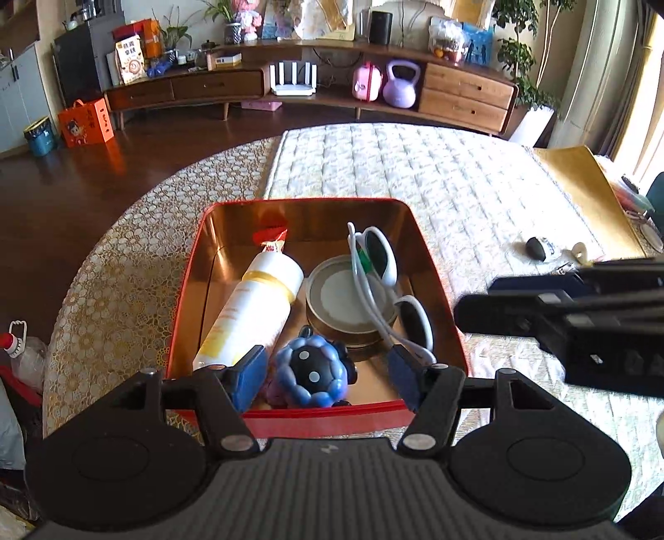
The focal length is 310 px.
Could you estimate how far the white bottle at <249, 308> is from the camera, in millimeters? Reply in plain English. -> The white bottle at <249, 308> is at a depth of 202 mm.
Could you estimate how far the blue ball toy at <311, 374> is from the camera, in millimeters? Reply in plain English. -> The blue ball toy at <311, 374> is at a depth of 172 mm.
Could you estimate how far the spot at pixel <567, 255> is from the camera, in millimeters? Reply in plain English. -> The spot at pixel <567, 255> is at a depth of 332 mm.
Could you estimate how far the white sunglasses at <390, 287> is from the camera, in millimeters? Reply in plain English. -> The white sunglasses at <390, 287> is at a depth of 219 mm.
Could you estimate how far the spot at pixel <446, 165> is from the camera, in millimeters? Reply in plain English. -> The spot at pixel <446, 165> is at a depth of 444 mm.
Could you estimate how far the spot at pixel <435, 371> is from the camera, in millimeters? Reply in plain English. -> The spot at pixel <435, 371> is at a depth of 98 mm.
